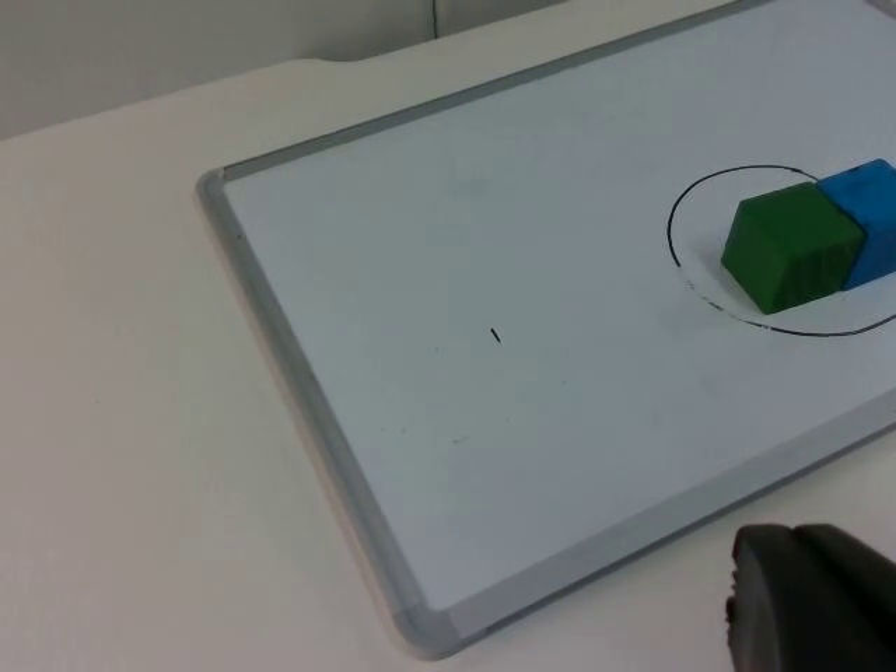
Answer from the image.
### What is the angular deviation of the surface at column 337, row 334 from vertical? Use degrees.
89 degrees

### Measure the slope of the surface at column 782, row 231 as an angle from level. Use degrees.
5 degrees

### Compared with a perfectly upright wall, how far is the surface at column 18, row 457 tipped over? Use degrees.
90 degrees

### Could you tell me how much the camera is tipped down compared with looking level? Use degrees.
48 degrees

